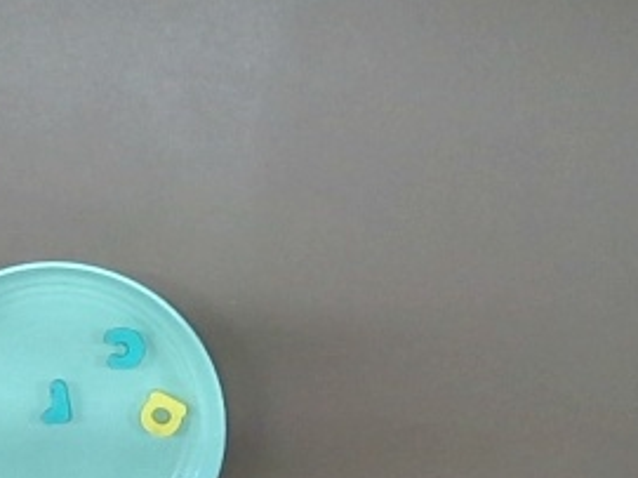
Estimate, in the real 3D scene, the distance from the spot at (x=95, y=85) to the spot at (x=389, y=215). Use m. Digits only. 0.191
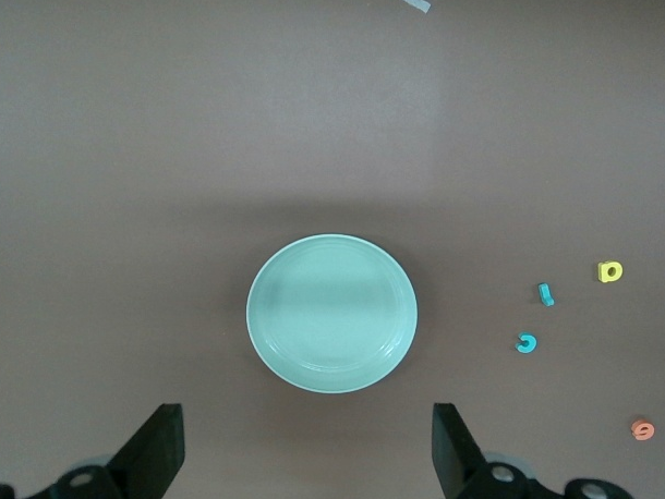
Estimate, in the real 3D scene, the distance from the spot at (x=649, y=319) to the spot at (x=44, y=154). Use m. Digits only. 0.741
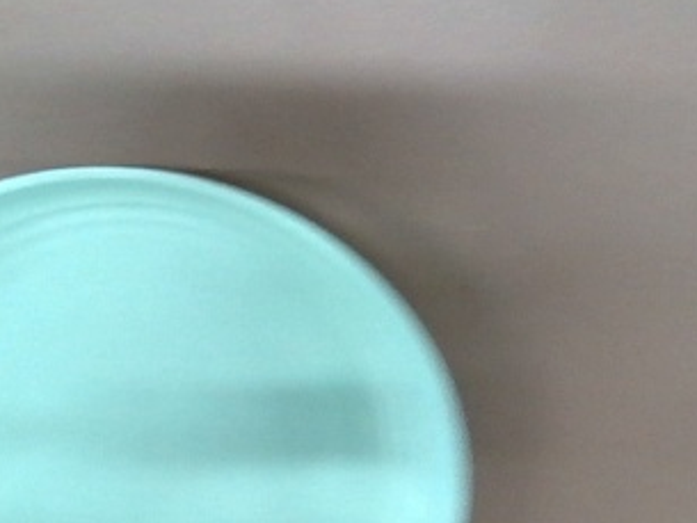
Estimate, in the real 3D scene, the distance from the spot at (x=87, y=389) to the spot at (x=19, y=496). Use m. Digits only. 0.045
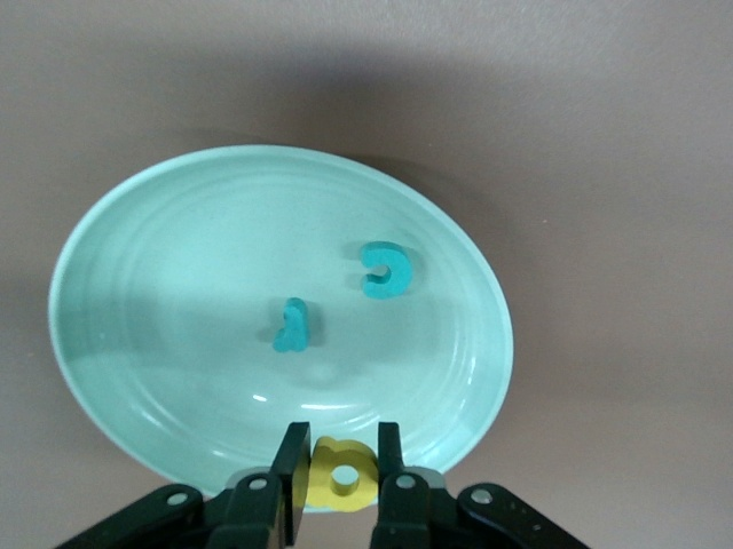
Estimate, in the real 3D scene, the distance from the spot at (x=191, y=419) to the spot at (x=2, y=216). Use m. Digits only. 0.126
